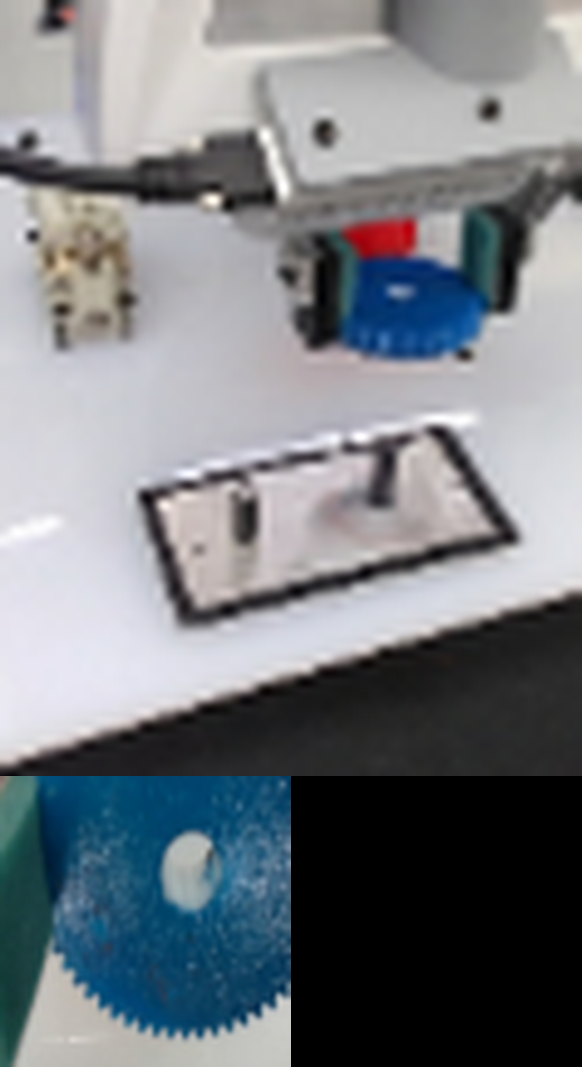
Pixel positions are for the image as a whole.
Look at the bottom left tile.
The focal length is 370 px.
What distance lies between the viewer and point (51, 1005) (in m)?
0.35

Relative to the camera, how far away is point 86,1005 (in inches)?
13.99

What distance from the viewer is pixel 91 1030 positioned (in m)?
0.37

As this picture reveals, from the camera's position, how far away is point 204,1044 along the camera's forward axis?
380 mm

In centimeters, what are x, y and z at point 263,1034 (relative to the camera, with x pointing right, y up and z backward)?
(12.7, -12.3, -37.7)

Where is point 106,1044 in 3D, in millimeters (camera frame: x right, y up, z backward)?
(-42, -130, -377)

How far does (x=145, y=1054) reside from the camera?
385 mm

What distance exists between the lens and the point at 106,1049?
38.0 centimetres

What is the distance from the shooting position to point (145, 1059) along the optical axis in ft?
1.27

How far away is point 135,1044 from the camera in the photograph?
37.9cm
